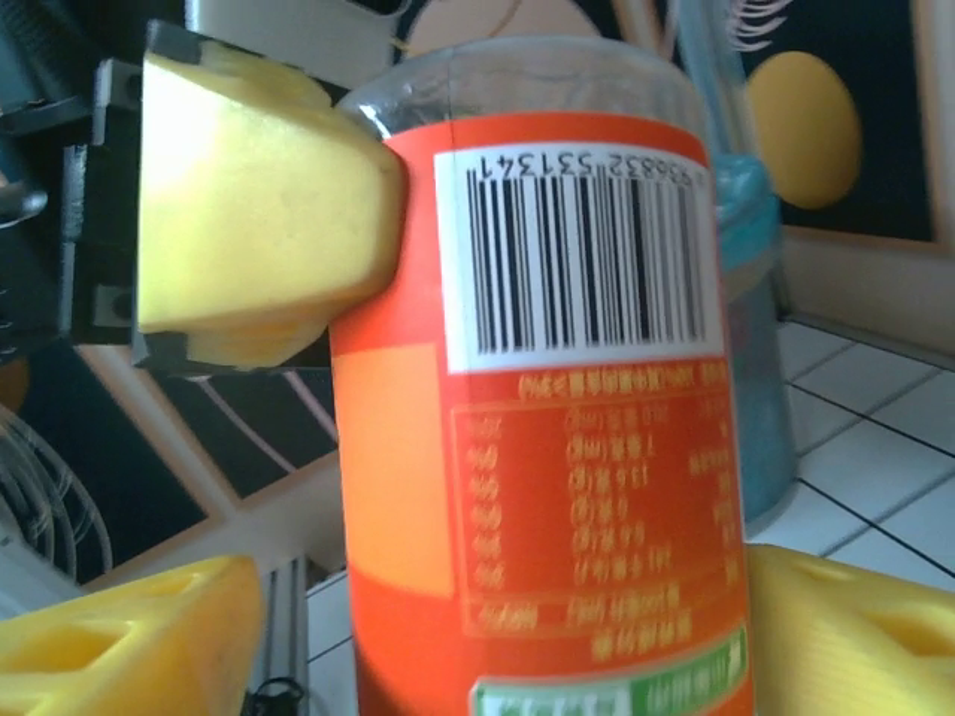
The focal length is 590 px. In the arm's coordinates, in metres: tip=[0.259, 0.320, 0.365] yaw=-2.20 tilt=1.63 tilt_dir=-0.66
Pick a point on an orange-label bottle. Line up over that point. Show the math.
Orange-label bottle: pixel (534, 399)
Going straight down, the gripper lands at: (490, 581)
Gap right in the picture ≈ 0.019 m
Gap up in the picture ≈ -0.014 m (measured in the arm's xy plane; from this camera angle, the point appears above the landing spot)
Picture right, in the arm's axes = (cos(yaw), sin(yaw)) = (cos(-2.20), sin(-2.20)) = (-0.589, -0.808)
Picture up, in the arm's axes = (-sin(yaw), cos(yaw)) = (0.808, -0.589)
Move = gap right * picture right + gap up * picture up = 0.019 * (-0.589, -0.808) + (-0.014) * (0.808, -0.589) = (-0.023, -0.007) m
New position = tip + move = (0.259, 0.320) + (-0.023, -0.007) = (0.236, 0.313) m
Distance to move = sqrt((-0.023)^2 + (-0.007)^2) = 0.024 m
Lined up to begin with (within 0.02 m)? 0.024 >= 0.02, so no
